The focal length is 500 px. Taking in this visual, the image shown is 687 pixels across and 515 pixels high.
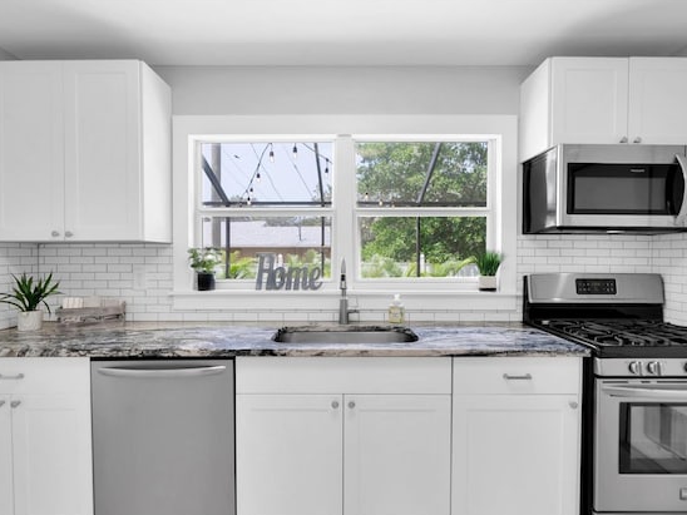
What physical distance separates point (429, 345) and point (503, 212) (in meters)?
1.10

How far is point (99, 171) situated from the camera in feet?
8.37

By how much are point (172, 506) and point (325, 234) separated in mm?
1661

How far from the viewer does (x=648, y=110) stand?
2487 millimetres

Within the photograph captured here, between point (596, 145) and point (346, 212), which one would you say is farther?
point (346, 212)

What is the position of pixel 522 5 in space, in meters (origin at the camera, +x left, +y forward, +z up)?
(-0.80, 2.22, 1.12)

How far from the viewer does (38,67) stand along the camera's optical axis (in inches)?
100

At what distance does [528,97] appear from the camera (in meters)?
2.77

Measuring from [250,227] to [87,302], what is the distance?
1018mm

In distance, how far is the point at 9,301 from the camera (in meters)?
2.75

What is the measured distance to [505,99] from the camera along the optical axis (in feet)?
9.54

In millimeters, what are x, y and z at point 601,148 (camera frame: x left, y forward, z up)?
(-1275, 2458, 539)

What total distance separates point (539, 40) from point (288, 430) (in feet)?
7.53

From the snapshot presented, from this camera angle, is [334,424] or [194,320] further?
[194,320]

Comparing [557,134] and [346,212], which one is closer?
[557,134]

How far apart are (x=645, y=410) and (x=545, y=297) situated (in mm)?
864

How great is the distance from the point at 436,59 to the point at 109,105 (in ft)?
5.81

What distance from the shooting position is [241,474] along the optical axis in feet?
7.15

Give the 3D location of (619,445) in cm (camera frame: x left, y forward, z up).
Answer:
(-118, 212, -81)

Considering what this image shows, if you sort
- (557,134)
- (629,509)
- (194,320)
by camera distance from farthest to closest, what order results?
(194,320), (557,134), (629,509)

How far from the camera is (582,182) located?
2.47m

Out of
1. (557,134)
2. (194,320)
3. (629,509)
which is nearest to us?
(629,509)

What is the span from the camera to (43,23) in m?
2.41
